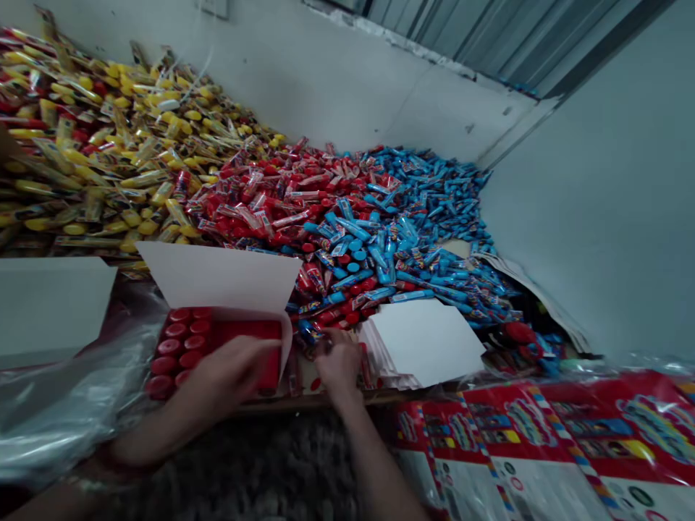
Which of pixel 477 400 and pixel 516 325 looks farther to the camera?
pixel 516 325

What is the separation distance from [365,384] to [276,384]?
17.0 cm

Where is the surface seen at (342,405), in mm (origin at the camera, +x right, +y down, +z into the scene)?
(-7, 263, 310)

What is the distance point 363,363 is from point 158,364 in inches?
13.33

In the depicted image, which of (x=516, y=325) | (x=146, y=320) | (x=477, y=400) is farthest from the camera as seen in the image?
(x=516, y=325)

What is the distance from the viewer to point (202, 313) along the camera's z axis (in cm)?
35.9

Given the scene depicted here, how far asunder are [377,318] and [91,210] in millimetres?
645

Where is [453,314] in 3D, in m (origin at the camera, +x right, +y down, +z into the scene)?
(0.246, 0.167, 0.541)

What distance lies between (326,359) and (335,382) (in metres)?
0.044

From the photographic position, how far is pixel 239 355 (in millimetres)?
220

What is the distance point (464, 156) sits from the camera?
1.192m

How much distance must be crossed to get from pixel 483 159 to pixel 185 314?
149.9cm

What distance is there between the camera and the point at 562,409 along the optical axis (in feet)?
0.786

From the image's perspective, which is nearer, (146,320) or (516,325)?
(146,320)

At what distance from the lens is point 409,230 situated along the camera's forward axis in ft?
2.291

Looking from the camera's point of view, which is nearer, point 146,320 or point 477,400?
point 477,400

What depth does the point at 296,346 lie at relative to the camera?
1.478ft

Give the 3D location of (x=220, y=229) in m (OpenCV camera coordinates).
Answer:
(-0.276, -0.089, 0.479)

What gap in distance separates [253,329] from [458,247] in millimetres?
921

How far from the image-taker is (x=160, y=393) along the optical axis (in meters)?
0.275

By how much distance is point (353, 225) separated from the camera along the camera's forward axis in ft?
1.801

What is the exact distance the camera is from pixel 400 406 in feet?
1.446

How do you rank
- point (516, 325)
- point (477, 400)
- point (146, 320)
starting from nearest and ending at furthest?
point (477, 400), point (146, 320), point (516, 325)
